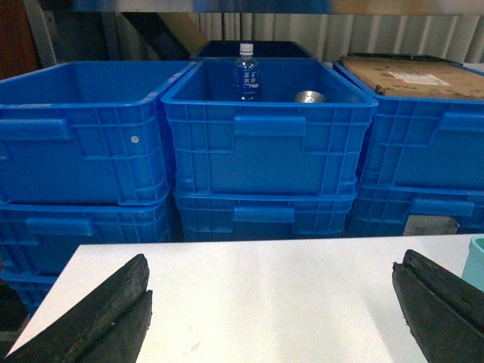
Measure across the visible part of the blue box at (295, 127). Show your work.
Physical size ≈ 28.9 cm
Edge pixels: (172, 127), (367, 127)
Size in the image = 367 - 172 = 195 px
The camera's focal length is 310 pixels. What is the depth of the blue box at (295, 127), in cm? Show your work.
Depth = focal length * physical size / size in the image = 310 * 28.9 / 195 = 45.9 cm
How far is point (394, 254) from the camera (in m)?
0.465
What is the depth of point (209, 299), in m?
0.393
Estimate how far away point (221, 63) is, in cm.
76.8
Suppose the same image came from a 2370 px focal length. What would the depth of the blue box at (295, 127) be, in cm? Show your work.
Depth = focal length * physical size / size in the image = 2370 * 28.9 / 195 = 351.2 cm
